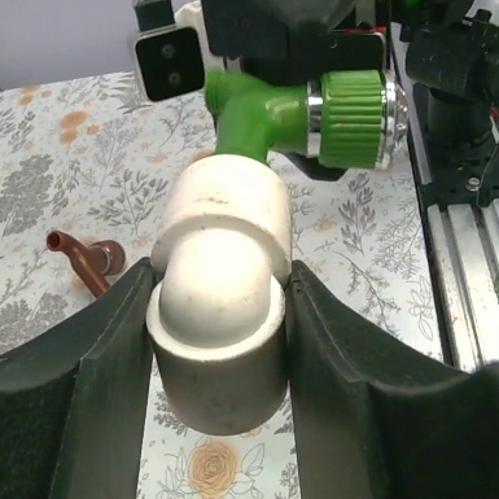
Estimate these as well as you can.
**Suppose the white fitting seen at column 222, row 257 is rotated so it points at the ribbed green knob seen at column 351, row 95. Does it then point left or right in the camera's view?**
right

**If the lens is focused on the ribbed green knob seen at column 351, row 95, should I tell the photographer to turn the focus farther or nearer to sharpen the white fitting seen at column 222, row 257?**
nearer

**Suppose the white fitting seen at column 222, row 257 is dragged straight away from the ribbed green knob seen at column 351, row 95. Which way does it move in the camera's view, left or right?**
left

**Compared with the ribbed green knob seen at column 351, row 95, does the white fitting seen at column 222, row 257 need the focus ring turned more toward minimum focus?**
yes

